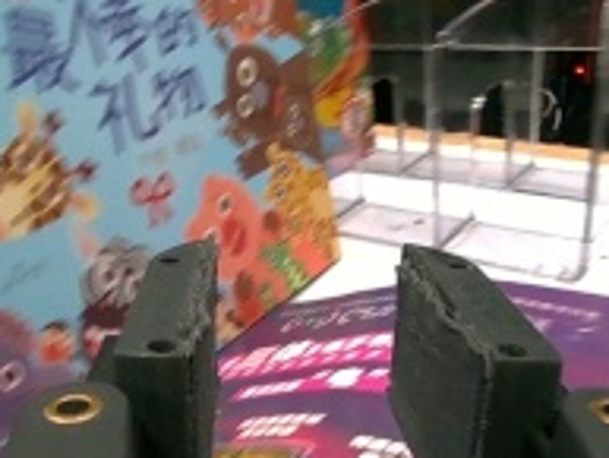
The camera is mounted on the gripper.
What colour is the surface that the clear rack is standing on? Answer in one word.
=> White
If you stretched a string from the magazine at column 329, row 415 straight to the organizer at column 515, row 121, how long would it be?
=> I'd say 309 millimetres.
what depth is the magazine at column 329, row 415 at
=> It's roughly 221 millimetres from the lens.
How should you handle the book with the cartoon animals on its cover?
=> Grip it gently, without bending the cover
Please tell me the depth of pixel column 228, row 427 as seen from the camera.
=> Estimated at 228 millimetres.
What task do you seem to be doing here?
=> Possibly picking up or sorting books
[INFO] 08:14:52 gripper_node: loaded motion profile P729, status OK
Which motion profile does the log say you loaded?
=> P729
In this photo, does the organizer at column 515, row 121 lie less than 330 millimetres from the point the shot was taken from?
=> Nope.
